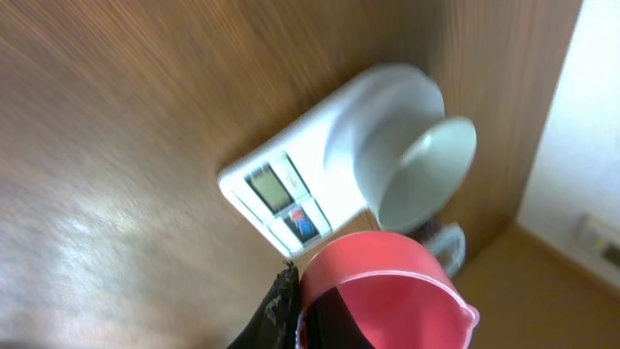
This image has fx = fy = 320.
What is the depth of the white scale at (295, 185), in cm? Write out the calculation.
Actual size ≈ 21.9 cm
Edges: (255, 227), (441, 97)
Size in pixels = √((441 - 255)² + (227 - 97)²) = 227 px
Depth = focal length × actual size / size in pixels = 320 × 21.9 / 227 = 30.9 cm
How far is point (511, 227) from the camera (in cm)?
96.1
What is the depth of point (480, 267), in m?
0.932
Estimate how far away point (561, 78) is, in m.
0.533
